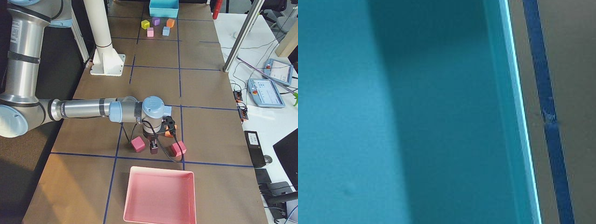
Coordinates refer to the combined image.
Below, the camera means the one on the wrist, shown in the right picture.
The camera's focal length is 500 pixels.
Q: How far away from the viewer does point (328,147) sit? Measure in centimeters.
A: About 36.1 cm
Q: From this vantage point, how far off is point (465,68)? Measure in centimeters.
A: About 34.6 cm
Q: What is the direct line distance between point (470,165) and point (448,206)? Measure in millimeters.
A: About 32 mm
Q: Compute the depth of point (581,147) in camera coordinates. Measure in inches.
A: About 13.7 in
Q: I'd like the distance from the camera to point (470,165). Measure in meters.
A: About 0.355 m
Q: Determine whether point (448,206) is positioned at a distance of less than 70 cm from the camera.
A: Yes
